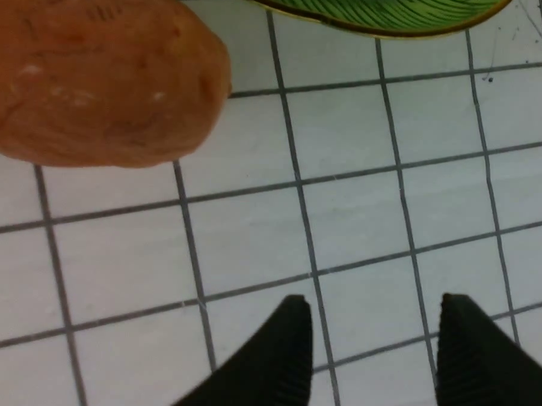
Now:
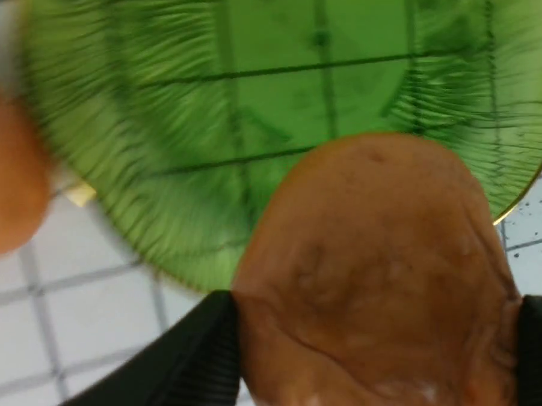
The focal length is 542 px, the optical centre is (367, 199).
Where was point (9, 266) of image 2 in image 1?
out of view
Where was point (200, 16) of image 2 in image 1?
out of view
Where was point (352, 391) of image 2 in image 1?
out of view
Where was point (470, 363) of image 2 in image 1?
out of view
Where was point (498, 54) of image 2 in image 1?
out of view
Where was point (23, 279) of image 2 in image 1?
out of view
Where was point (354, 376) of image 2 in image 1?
out of view
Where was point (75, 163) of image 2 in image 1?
out of view
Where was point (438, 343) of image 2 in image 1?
out of view
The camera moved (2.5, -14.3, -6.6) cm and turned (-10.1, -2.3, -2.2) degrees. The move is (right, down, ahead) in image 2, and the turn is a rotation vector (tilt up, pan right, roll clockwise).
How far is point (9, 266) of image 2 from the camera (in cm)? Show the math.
Same point in image 1: out of view, so can't triangulate
Depth ≈ 23.8 cm
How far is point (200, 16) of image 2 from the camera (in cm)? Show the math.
Same point in image 1: out of view, so can't triangulate
Depth ≈ 24.8 cm
